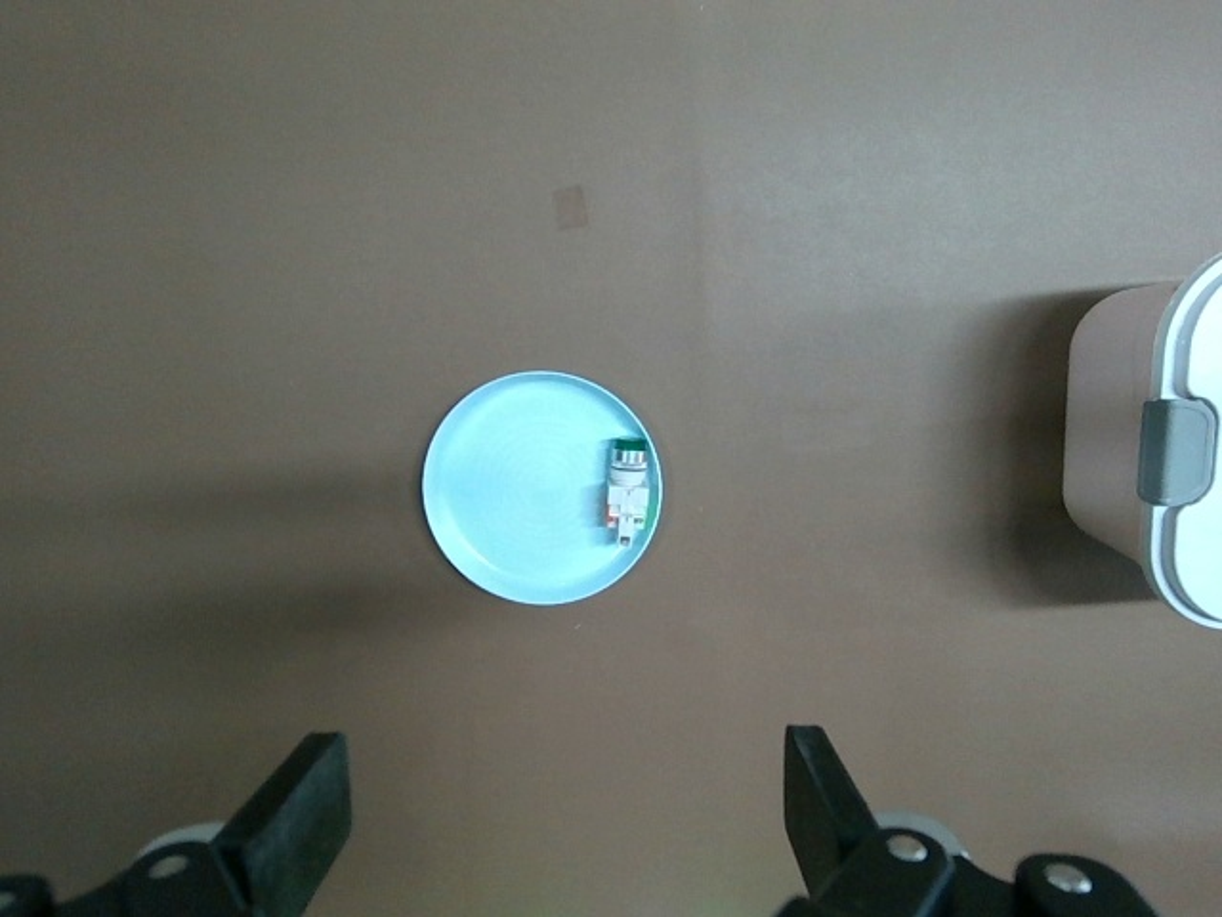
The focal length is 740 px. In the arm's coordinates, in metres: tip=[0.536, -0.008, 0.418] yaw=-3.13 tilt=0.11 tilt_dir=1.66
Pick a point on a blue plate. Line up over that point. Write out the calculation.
Blue plate: at (516, 463)
Going straight down, the gripper lands at: (599, 442)
Gap right in the image: about -0.066 m
Gap up in the image: about -0.015 m
Image right, in the arm's axes = (cos(yaw), sin(yaw)) = (cos(-3.13), sin(-3.13)) = (-1.000, -0.012)
Image up, in the arm's axes = (-sin(yaw), cos(yaw)) = (0.012, -1.000)
Move = gap right * image right + gap up * image up = -0.066 * (-1.000, -0.012) + (-0.015) * (0.012, -1.000) = (0.066, 0.016) m
New position = tip + move = (0.536, -0.008) + (0.066, 0.016) = (0.602, 0.008) m
Length of the move = sqrt(0.066^2 + 0.016^2) = 0.068 m
Lined up already (within 0.02 m)? 0.068 >= 0.02, so no
